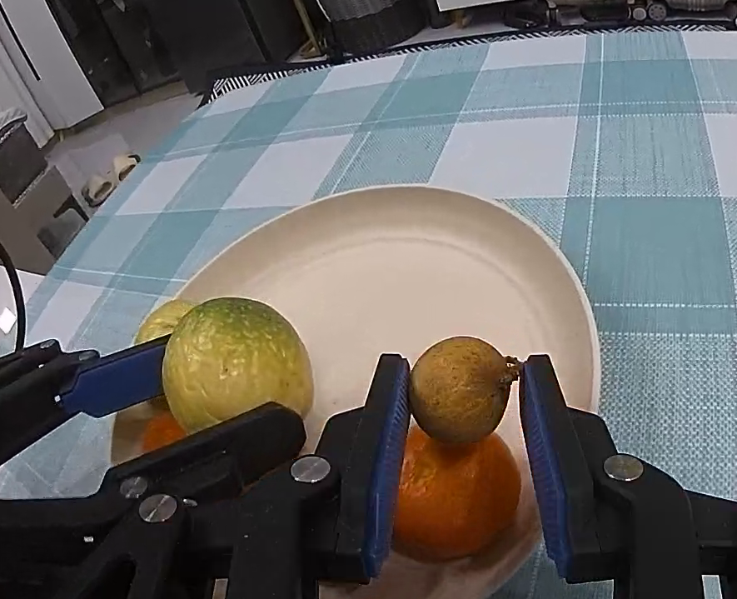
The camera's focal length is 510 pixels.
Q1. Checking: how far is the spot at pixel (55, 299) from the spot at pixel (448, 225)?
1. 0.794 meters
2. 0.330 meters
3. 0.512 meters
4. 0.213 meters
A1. 2

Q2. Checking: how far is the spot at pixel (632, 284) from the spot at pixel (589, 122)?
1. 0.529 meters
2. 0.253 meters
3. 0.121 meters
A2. 3

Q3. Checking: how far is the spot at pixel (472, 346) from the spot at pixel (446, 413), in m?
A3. 0.017 meters.

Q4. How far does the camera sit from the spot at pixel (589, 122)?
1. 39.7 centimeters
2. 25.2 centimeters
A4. 2

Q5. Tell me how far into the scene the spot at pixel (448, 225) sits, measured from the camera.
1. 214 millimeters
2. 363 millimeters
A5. 1

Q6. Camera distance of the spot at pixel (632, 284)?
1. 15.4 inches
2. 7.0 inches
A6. 2

